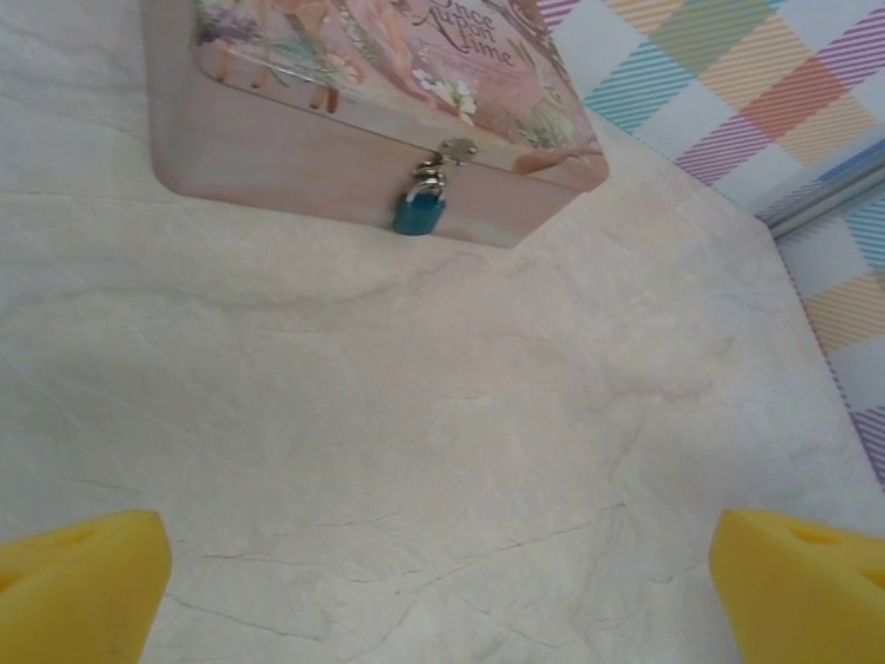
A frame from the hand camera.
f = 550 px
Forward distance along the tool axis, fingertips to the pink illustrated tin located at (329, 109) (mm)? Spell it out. one hundred seventy-two millimetres
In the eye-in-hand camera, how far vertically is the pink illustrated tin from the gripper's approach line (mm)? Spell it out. fifty-seven millimetres up
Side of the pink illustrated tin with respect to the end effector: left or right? left
